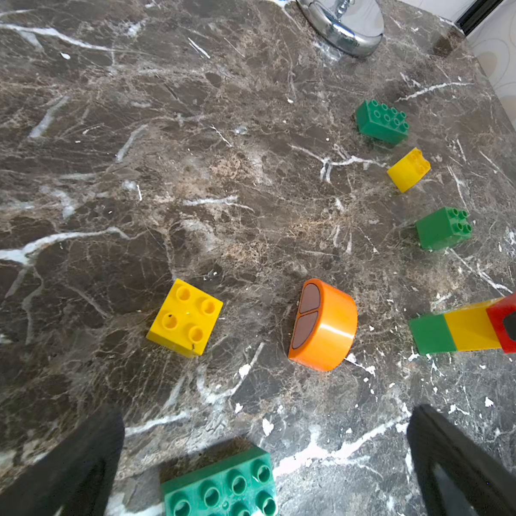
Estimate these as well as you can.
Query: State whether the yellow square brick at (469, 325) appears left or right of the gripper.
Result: right
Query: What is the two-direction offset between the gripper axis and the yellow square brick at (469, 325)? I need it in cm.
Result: right by 16.7cm / down by 6.2cm
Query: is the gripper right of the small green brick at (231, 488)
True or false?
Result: true
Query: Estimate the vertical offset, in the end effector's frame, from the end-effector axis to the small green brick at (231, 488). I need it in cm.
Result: down by 9.2cm
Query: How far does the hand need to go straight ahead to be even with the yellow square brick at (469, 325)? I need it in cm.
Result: 12.3cm
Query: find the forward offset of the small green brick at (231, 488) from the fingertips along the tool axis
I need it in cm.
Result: 2.8cm
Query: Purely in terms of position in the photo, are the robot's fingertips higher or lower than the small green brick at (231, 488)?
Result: higher
